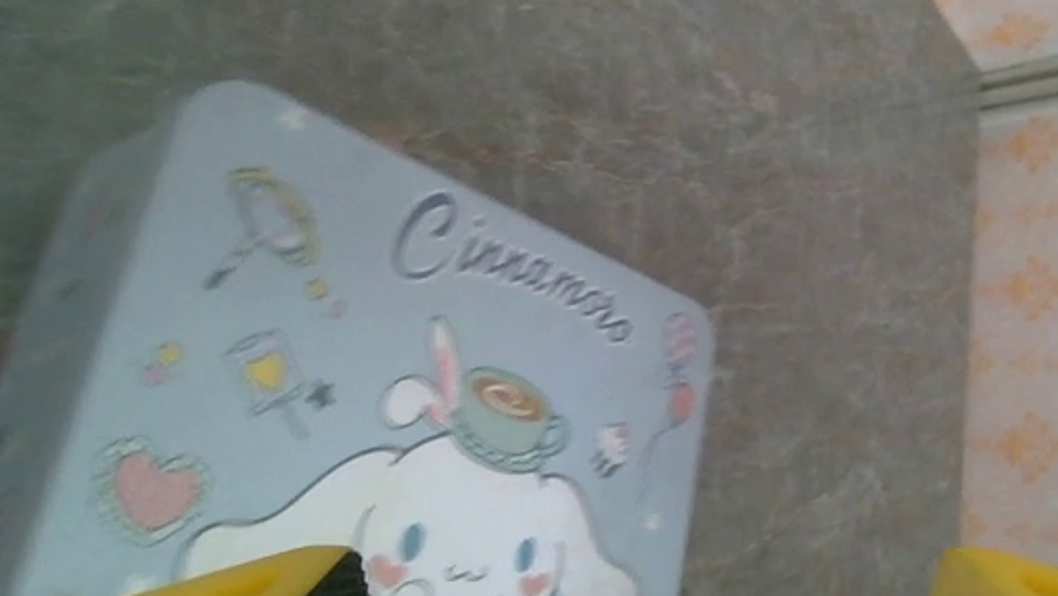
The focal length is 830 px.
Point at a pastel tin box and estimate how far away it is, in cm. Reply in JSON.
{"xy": [291, 341], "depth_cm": 16.3}
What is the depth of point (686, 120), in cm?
39.8
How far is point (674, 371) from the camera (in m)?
0.26
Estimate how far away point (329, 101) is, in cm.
25.5
